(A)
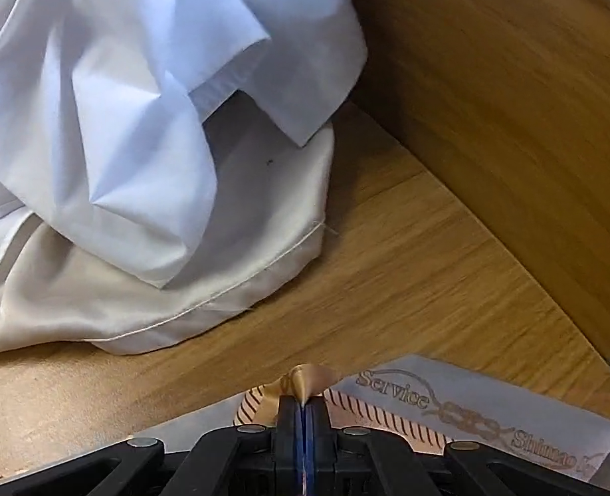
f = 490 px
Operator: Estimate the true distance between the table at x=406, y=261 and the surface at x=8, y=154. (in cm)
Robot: 19.4 centimetres
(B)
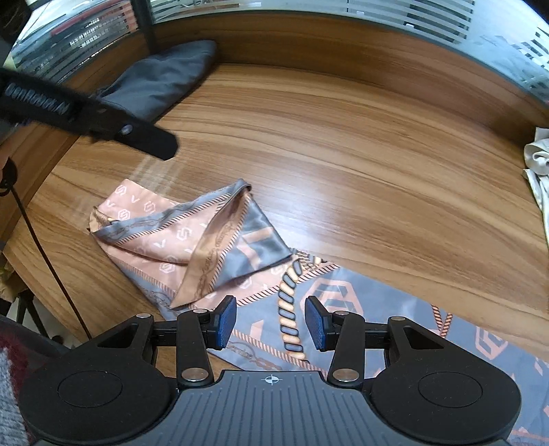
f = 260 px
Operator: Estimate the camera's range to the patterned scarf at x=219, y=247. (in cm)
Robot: 26.4 centimetres
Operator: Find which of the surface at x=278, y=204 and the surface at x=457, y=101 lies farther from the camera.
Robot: The surface at x=457, y=101
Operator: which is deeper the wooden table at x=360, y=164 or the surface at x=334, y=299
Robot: The wooden table at x=360, y=164
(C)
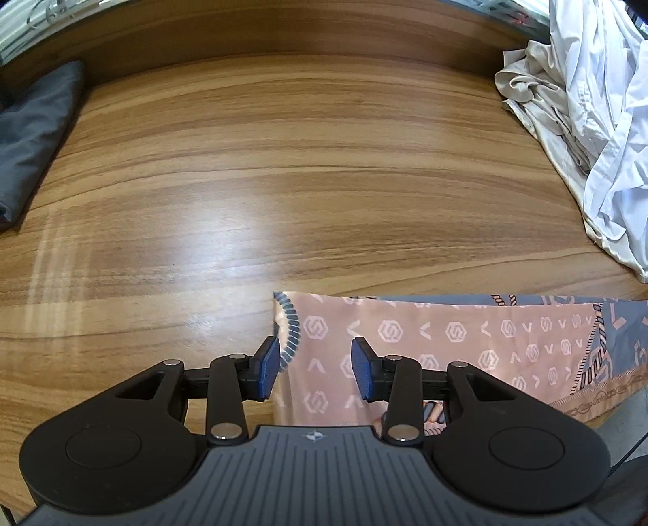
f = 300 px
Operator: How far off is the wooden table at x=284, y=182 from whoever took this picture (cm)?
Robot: 25.9 centimetres
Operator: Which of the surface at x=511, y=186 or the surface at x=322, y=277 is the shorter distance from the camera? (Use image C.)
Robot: The surface at x=322, y=277
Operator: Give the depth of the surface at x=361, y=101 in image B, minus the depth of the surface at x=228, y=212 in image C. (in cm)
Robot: 14.6 centimetres
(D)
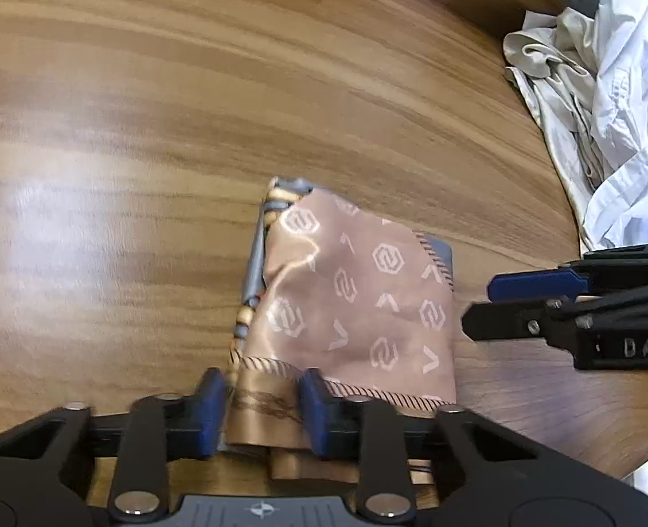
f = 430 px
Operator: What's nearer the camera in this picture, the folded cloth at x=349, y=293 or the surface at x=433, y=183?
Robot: The folded cloth at x=349, y=293
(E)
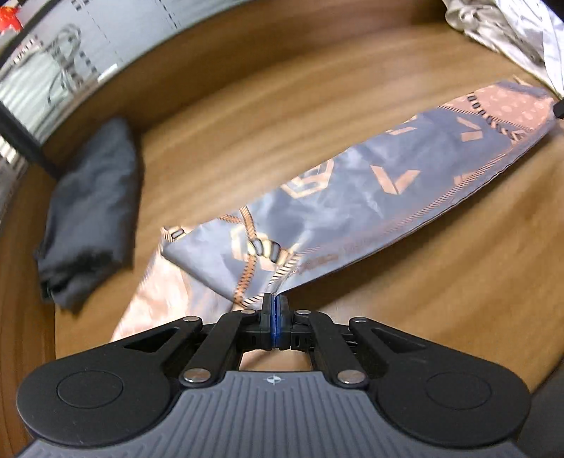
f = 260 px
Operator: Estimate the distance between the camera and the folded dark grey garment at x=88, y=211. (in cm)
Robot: 24.7 centimetres
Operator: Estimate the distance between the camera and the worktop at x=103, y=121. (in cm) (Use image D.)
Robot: 19.2 centimetres
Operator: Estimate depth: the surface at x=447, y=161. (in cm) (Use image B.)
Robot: 31.7 centimetres
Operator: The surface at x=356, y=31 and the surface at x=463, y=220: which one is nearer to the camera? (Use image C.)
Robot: The surface at x=463, y=220
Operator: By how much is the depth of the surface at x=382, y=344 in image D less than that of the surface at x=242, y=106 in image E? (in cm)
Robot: 13.5 centimetres
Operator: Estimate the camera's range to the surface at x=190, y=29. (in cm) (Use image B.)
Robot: 41.6 centimetres
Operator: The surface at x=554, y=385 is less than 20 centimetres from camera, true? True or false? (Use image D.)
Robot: False
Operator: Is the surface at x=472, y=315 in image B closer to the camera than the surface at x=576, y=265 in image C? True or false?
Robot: True
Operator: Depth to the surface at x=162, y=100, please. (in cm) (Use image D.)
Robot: 21.5 centimetres
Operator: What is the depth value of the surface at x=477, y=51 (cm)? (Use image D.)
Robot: 47.9 centimetres
